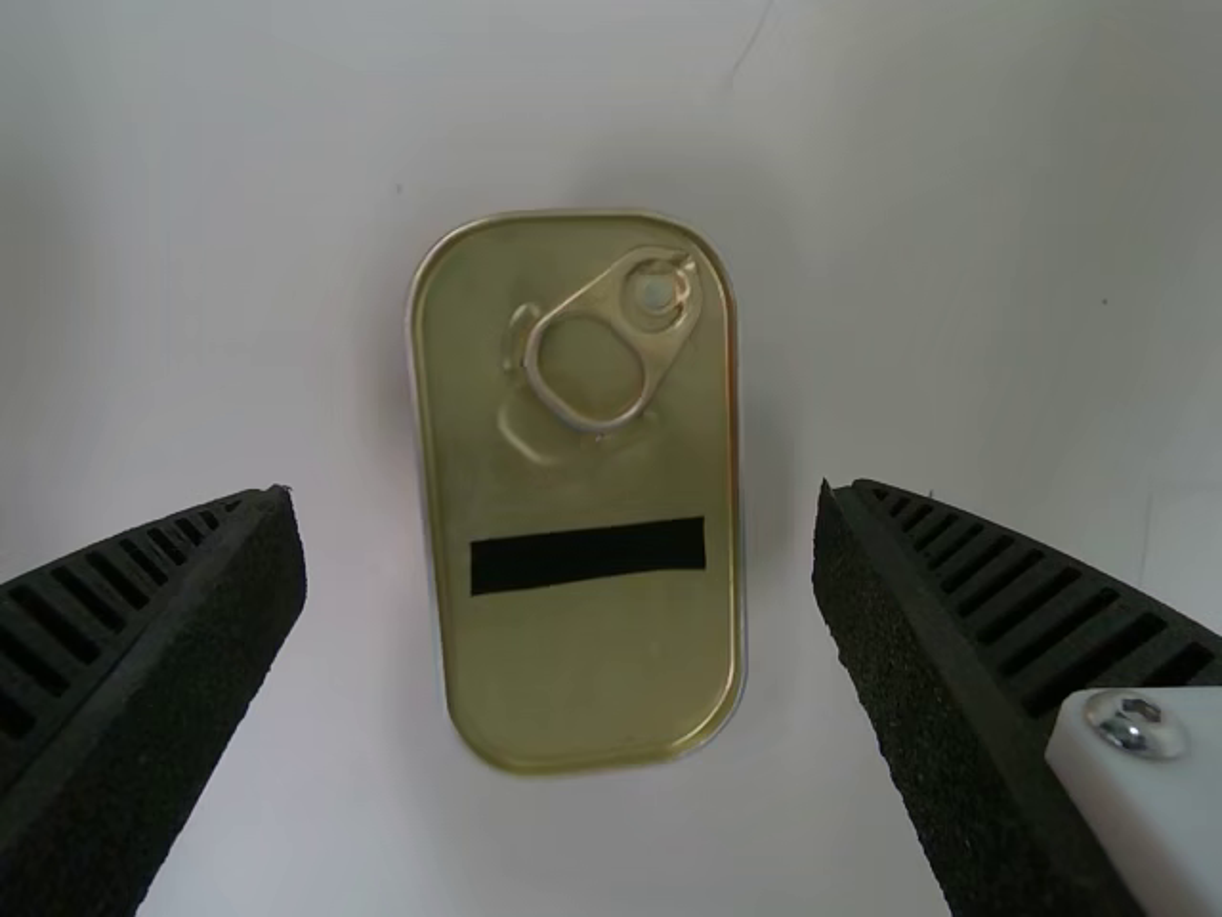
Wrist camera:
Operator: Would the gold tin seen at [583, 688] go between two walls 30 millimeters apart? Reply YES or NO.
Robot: NO
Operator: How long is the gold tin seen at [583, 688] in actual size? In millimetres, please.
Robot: Around 99 millimeters
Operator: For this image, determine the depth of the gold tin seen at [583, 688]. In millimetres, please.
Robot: Around 136 millimeters
